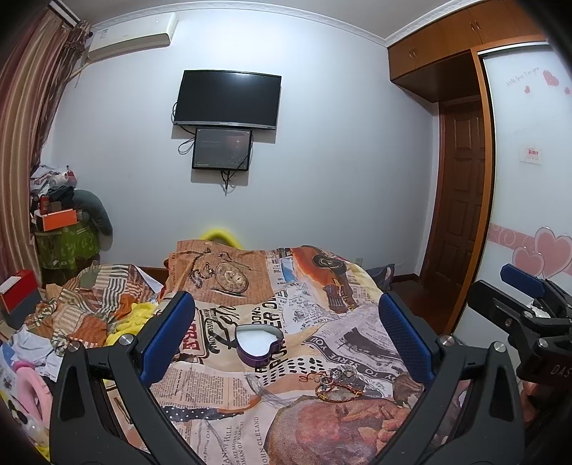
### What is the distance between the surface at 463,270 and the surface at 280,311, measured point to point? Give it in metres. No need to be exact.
roughly 1.91 m

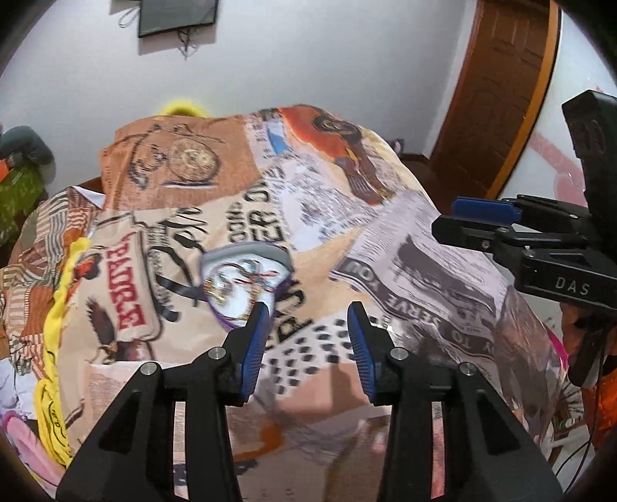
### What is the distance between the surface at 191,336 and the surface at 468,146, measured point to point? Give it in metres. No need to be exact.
roughly 2.17 m

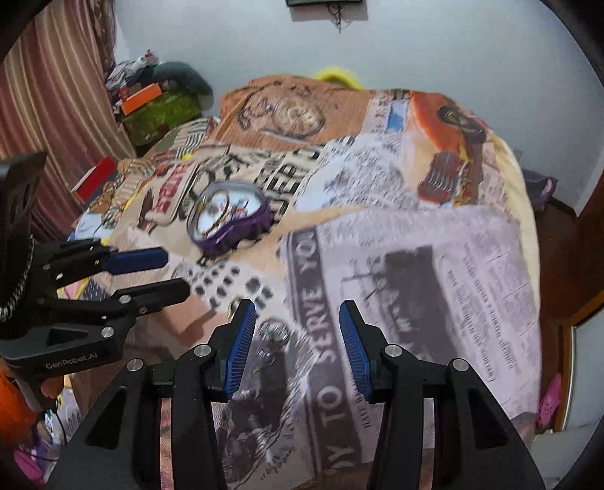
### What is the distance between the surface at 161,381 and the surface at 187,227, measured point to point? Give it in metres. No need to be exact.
roughly 0.23 m

